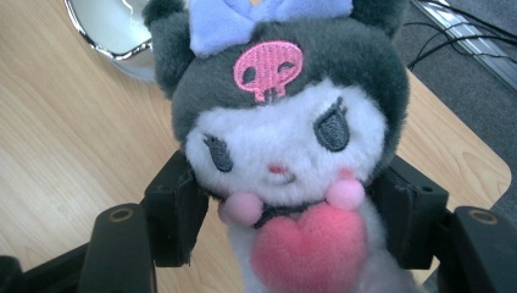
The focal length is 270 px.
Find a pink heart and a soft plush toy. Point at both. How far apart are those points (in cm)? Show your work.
Pink heart: at (309, 249), depth ≈ 6.7 cm
Soft plush toy: at (281, 71), depth ≈ 6.5 cm
Gap across the image ≈ 4.5 cm
Depth gap = 6.7 - 6.5 = 0.2 cm
Straight-line distance = √(gap across the image² + depth gap²) = √(4.5² + 0.2²) = 4.5 cm
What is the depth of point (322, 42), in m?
0.063
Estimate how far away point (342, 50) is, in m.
0.063
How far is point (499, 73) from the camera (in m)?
1.114
